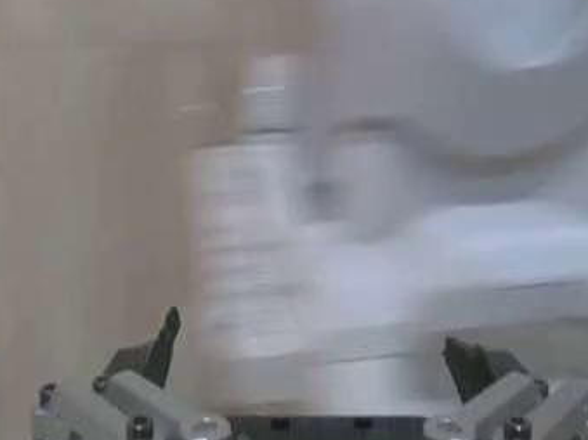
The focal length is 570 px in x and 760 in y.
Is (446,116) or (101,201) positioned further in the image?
(101,201)

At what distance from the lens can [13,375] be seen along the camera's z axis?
0.682 metres

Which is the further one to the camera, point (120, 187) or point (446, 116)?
point (120, 187)

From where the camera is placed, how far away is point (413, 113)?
0.502m

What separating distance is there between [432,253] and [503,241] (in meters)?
0.062

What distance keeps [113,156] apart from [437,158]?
39.7cm

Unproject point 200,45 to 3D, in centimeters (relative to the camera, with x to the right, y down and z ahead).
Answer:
(-12.1, -16.6, 70.2)

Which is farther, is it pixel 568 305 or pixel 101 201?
pixel 101 201

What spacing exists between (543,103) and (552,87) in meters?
0.013

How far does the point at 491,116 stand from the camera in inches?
19.85

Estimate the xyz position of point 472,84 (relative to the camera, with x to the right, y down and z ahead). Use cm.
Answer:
(15.8, -9.1, 49.6)

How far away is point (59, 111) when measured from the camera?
66.9 centimetres

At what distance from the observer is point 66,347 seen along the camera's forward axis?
27.36 inches

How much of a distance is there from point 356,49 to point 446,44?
0.080m

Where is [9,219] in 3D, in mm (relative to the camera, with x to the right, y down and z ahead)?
(-340, -1, 665)

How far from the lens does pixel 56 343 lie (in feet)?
2.269

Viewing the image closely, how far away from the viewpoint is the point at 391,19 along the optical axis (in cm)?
47.1

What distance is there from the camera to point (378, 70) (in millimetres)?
485

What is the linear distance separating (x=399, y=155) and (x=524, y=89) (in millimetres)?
122

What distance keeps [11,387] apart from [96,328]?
0.361 feet

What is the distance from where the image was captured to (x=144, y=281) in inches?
27.90
